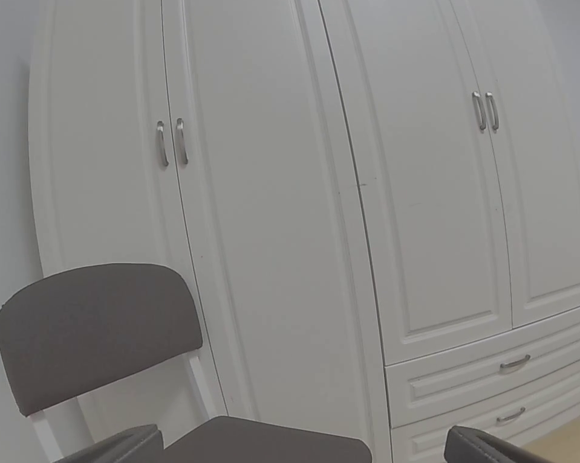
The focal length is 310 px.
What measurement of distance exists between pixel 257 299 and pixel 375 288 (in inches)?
10.77

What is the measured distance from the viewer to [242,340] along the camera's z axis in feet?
2.244

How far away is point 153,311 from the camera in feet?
1.861

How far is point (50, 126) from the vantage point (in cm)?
67.9

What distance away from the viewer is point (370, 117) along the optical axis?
72.6 centimetres

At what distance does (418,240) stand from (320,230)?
23.9 cm

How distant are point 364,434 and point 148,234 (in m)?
0.730

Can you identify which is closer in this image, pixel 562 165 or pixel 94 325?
pixel 94 325

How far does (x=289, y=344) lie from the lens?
0.690 meters

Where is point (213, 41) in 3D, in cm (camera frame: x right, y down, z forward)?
(-18.7, -46.9, 71.2)

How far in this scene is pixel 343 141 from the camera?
719mm

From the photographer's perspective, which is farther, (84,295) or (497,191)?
(497,191)

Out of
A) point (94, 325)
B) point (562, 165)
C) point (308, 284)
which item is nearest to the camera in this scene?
point (94, 325)

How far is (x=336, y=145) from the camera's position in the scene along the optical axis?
2.354 ft

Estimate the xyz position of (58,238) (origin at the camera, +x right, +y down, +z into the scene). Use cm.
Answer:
(-56.4, 0.1, 66.8)

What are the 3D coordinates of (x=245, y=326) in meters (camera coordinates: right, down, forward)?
(-0.102, 0.213, 0.686)

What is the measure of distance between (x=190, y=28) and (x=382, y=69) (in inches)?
19.14

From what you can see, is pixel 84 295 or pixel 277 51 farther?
pixel 277 51

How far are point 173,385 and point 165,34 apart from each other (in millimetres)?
865

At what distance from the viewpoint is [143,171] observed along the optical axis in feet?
2.256

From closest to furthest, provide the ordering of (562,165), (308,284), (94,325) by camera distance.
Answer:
(94,325), (308,284), (562,165)

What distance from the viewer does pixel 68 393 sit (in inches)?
15.40

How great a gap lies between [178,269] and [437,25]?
935 millimetres
